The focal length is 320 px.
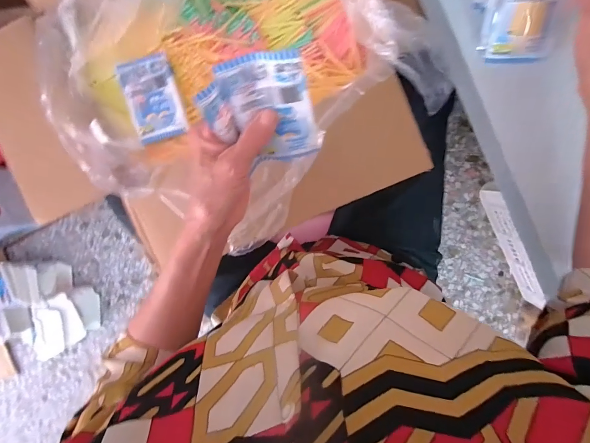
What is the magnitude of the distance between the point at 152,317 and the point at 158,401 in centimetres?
10.1

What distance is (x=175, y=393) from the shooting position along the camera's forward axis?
0.790 feet

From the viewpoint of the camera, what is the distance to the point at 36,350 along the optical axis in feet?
3.967

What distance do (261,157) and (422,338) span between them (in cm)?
21.6

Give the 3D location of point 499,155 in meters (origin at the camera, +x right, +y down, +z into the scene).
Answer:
(0.258, -0.084, 0.403)

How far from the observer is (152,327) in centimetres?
32.3

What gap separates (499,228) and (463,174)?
0.667 ft

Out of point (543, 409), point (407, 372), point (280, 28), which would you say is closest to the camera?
point (543, 409)

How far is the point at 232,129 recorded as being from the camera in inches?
10.63

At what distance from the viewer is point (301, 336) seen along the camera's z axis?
259 millimetres

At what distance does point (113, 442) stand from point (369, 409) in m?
0.172

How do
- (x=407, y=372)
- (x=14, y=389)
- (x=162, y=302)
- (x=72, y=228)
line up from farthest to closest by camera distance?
(x=14, y=389), (x=72, y=228), (x=162, y=302), (x=407, y=372)

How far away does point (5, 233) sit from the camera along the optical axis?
1.081 m

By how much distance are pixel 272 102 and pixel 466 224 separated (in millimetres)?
990

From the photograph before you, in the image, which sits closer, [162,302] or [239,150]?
[239,150]

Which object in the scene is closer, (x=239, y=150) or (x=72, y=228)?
(x=239, y=150)

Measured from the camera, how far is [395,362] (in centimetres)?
23.2

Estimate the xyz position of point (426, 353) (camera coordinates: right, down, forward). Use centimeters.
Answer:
(9.7, 9.7, 23.7)

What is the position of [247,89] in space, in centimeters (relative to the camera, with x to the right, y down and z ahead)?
(-3.7, -10.3, 25.1)

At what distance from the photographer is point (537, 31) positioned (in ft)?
1.097

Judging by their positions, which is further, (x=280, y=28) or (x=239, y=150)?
(x=280, y=28)

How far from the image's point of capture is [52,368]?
1.269 meters

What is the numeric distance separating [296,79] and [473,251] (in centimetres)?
104.0
